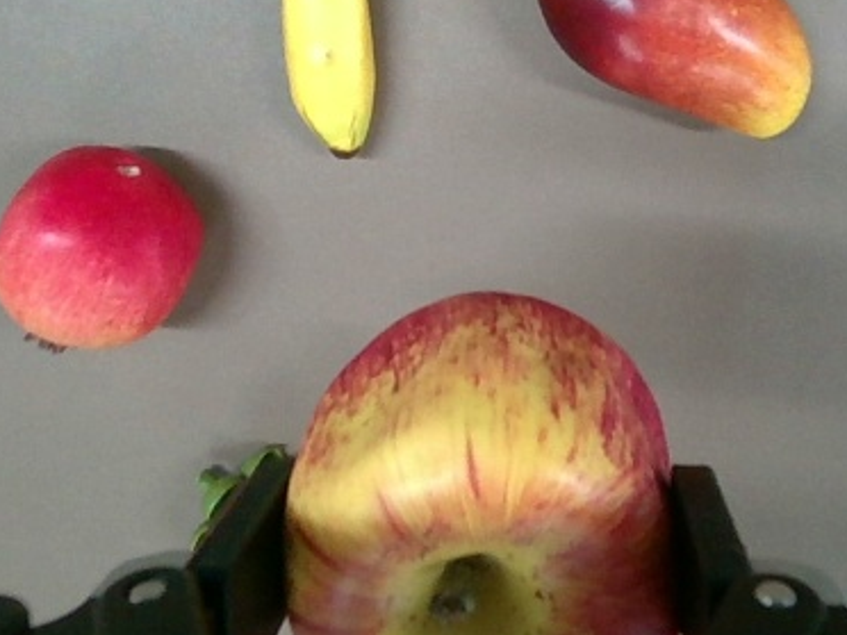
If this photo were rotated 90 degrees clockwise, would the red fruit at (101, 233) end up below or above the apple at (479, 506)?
above

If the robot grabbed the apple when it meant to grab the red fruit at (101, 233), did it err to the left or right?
right

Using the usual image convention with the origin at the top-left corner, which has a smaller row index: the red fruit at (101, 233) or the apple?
the red fruit

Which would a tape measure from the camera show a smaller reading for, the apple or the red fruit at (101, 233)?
the apple

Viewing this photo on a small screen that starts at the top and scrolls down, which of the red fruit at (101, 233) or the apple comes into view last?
the apple

